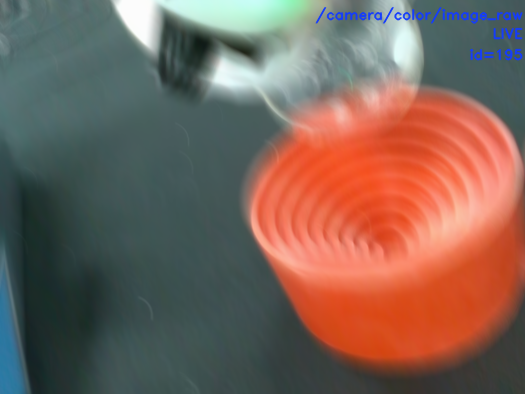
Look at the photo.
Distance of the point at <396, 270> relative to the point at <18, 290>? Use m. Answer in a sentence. Going straight from the point at <18, 290> to the point at <396, 270> covers 0.201 metres.
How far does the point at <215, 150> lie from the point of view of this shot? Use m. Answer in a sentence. The distance between the lens and the point at <215, 150> is 0.313 metres.
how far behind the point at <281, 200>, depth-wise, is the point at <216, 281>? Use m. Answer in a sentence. Taking the point at <281, 200> as the reference, the point at <216, 281> is farther away by 0.038 metres.
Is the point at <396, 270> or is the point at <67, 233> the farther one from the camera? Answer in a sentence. From the camera's viewpoint, the farther of the point at <396, 270> and the point at <67, 233> is the point at <67, 233>.
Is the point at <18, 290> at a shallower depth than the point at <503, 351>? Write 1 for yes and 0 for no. 0
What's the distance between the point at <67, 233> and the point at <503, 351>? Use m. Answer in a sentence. The straight-line distance between the point at <67, 233> and the point at <503, 351> is 0.244 metres.
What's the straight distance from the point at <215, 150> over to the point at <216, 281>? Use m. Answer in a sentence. Measured point to point, the point at <215, 150> and the point at <216, 281> are 0.103 metres apart.
